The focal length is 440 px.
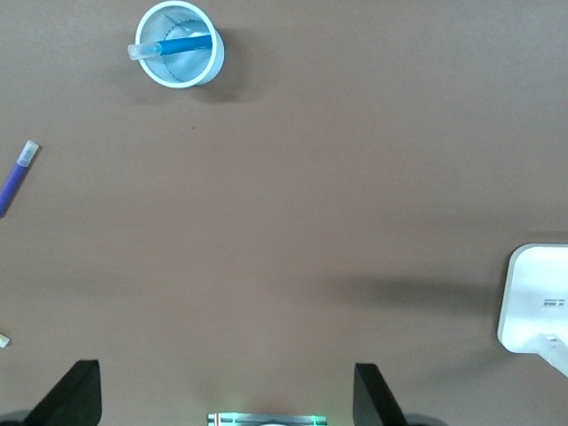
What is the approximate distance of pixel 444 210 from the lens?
62.1 cm

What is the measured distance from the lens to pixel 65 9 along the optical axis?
54.4 centimetres

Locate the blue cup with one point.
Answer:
[195, 71]

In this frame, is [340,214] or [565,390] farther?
[565,390]

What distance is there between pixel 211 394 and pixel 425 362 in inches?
13.53

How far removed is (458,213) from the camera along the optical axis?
62.3cm

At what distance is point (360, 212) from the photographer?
620mm

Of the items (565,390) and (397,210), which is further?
(565,390)

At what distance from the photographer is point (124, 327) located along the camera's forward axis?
0.664 metres

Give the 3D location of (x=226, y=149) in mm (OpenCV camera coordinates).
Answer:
(-79, -87, 595)

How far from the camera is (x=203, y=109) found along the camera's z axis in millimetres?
580

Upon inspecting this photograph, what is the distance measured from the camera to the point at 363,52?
0.565 meters

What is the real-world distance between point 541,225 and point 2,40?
0.781 meters

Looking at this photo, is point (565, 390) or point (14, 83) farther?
point (565, 390)

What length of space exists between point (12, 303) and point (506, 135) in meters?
0.765

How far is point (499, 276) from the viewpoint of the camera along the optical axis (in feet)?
2.126

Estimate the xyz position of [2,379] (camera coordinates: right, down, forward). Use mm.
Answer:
(-466, 276, 686)

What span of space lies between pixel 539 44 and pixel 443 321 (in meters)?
0.400
